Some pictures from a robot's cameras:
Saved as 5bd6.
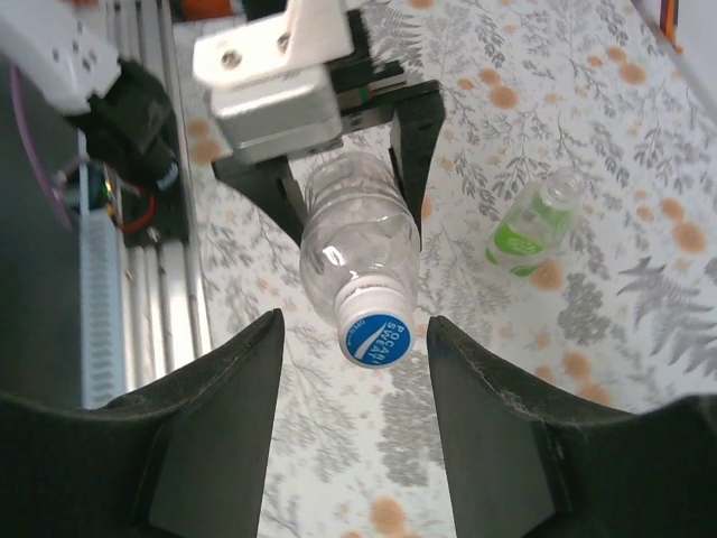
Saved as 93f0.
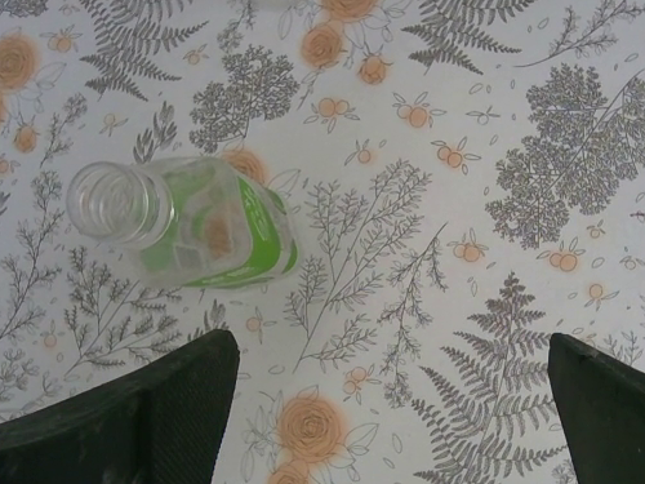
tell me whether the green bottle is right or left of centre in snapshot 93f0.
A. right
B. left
B
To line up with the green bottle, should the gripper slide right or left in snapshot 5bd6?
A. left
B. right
B
